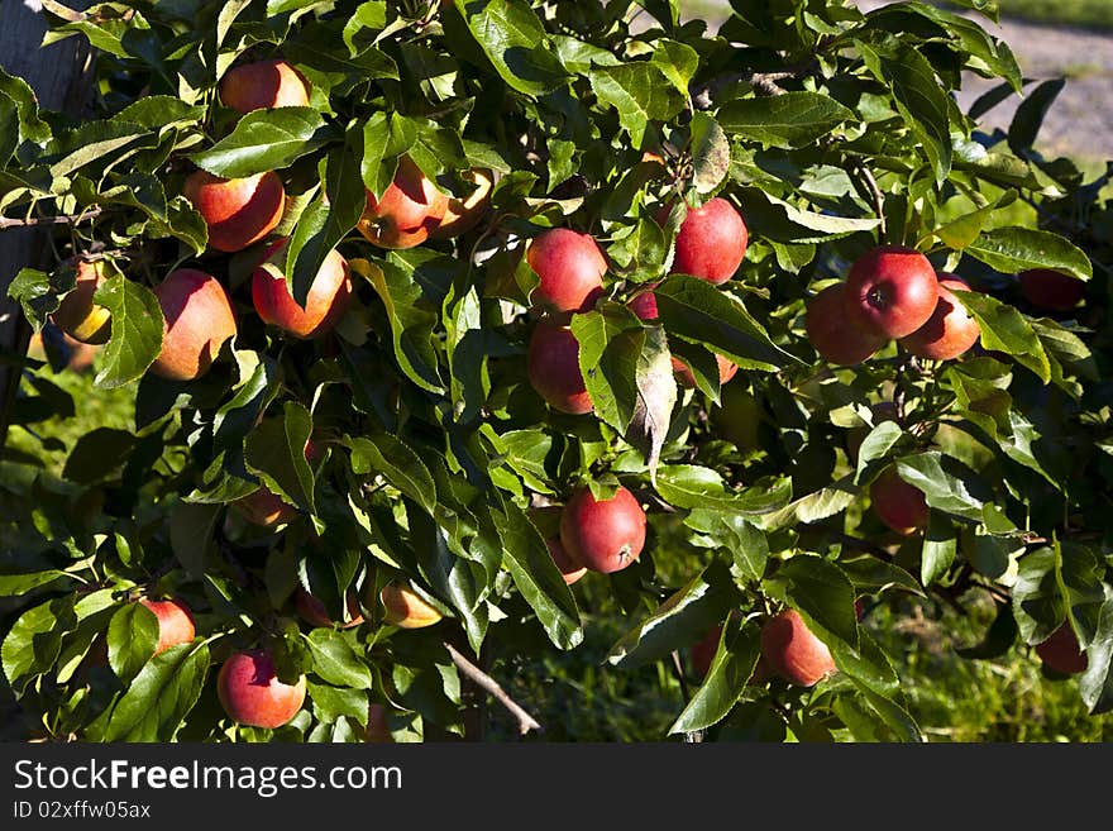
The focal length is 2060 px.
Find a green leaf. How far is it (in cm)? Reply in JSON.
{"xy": [264, 142], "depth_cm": 136.0}
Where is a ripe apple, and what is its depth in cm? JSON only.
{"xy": [191, 324], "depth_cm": 142.1}
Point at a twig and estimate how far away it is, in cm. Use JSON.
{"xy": [493, 689], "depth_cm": 182.1}
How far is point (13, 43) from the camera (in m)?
1.673
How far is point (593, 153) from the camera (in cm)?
144.3
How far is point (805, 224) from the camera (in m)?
1.480
